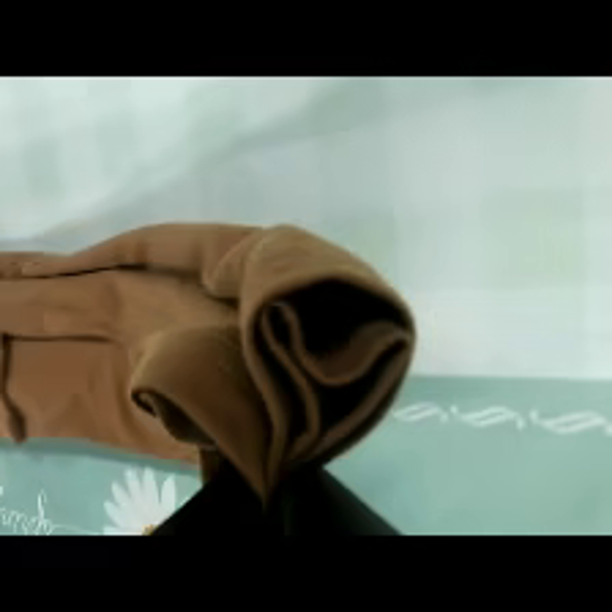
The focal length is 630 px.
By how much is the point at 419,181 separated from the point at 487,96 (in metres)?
0.04

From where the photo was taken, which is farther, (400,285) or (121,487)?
(121,487)

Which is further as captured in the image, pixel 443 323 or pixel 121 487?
pixel 121 487

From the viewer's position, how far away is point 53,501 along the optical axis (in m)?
0.50

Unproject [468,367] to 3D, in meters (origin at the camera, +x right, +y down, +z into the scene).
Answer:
(0.093, 0.013, 0.287)

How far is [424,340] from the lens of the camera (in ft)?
0.97

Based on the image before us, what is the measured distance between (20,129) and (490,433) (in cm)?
35.8

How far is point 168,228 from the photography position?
0.36 m

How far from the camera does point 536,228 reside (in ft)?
0.84

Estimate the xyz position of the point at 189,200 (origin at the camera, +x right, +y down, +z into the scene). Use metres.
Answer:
(-0.043, -0.079, 0.356)

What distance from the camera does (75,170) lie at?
0.41 metres

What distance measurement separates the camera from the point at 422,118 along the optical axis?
10.59 inches

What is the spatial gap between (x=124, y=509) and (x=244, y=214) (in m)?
0.24

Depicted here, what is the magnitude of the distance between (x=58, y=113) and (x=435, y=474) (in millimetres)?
317

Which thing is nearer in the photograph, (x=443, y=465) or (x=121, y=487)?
(x=443, y=465)

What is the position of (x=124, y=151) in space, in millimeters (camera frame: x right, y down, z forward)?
(-85, -114, 377)

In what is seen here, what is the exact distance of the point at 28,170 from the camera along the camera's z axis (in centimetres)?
43.6

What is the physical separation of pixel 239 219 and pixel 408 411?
13.5 centimetres

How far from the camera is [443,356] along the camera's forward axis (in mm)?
293

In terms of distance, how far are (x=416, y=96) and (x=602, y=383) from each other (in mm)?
142

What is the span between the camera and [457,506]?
307 millimetres
